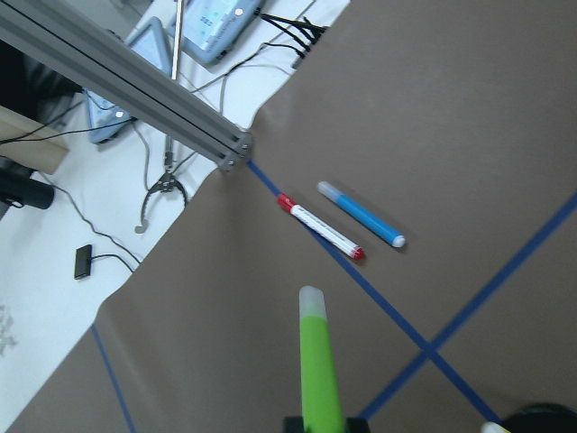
<question>Distance from camera to the surface at column 440, row 250: does it exceed 20 centimetres?</question>
<answer>yes</answer>
<question>Are the camera and the aluminium post at column 136, row 86 separated by more than 60 centimetres?</question>
<answer>no</answer>
<question>Depth order question: does the surface at column 422, row 231 come after the surface at column 570, row 270 going away from the camera?</question>
<answer>yes</answer>
<question>Estimate the true distance between the surface at column 422, row 231 and the aluminium post at column 136, row 86. Use centimetres.</question>
<answer>roughly 36.3 centimetres</answer>
